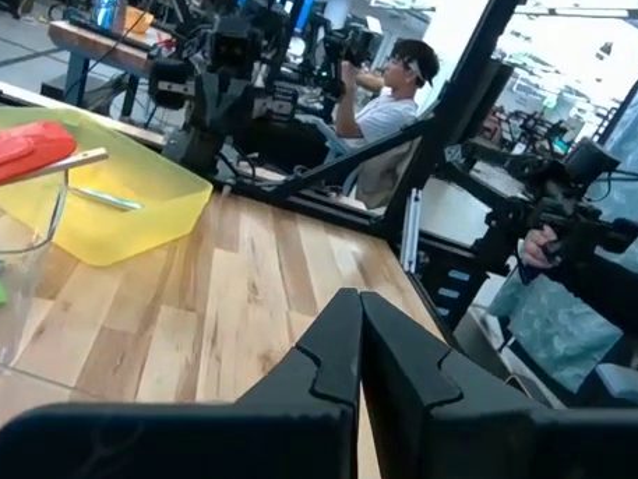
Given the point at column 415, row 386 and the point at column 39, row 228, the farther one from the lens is the point at column 39, row 228.
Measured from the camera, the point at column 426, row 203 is 87.0 centimeters away.
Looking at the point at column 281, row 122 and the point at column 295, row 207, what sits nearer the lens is the point at column 281, row 122.
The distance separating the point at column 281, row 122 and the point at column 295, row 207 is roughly 25.0 centimeters.
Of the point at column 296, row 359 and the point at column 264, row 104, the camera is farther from the point at column 264, row 104.
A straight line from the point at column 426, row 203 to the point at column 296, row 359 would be 83.0 centimeters long.
